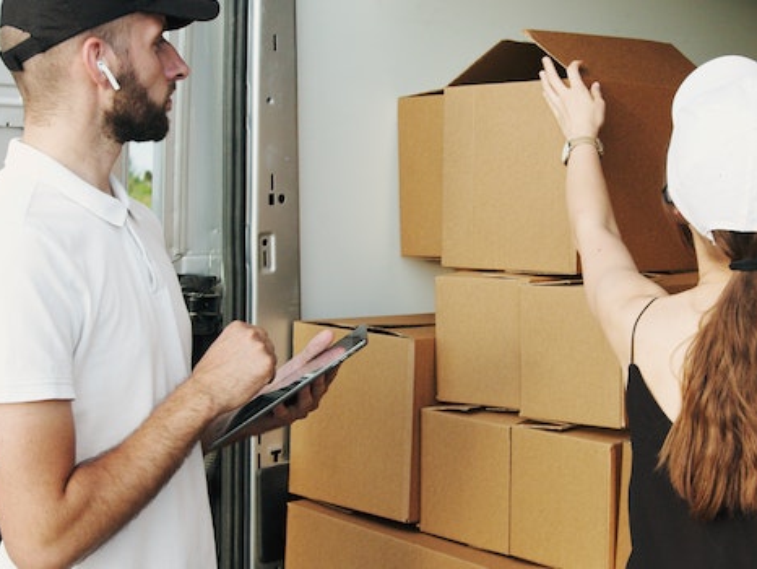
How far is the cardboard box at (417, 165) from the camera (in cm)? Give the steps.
Endpoints: (420, 93), (420, 259)
True span ≈ 30.0 cm
Apparent span = 259 - 93 = 166 px
Focal length ≈ 1350 px
Depth = focal length * true span / apparent span = 1350 * 30.0 / 166 = 244.0 cm
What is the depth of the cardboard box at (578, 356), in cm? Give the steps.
Endpoints: (571, 285), (571, 424)
True span ≈ 20.9 cm
Apparent span = 424 - 285 = 139 px
Depth = focal length * true span / apparent span = 1350 * 20.9 / 139 = 203.0 cm
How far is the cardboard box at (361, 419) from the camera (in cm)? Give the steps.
Endpoints: (391, 316), (391, 520)
True span ≈ 34.2 cm
Apparent span = 520 - 316 = 204 px
Depth = focal length * true span / apparent span = 1350 * 34.2 / 204 = 226.3 cm
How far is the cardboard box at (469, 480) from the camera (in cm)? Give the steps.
Endpoints: (477, 411), (478, 549)
True span ≈ 22.0 cm
Apparent span = sqrt((478 - 477)^2 + (549 - 411)^2) = 138 px
Depth = focal length * true span / apparent span = 1350 * 22.0 / 138 = 215.2 cm
